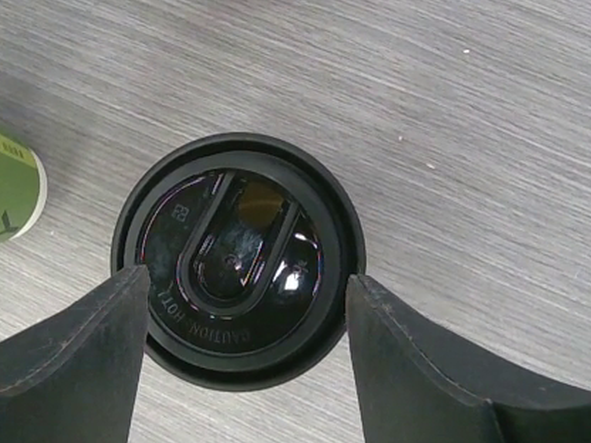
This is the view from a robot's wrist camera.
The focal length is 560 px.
Report the distance the black lid at <245, 232> lies ahead of the fingertips along the gripper's heading.
Answer:
Approx. 0.035 m.
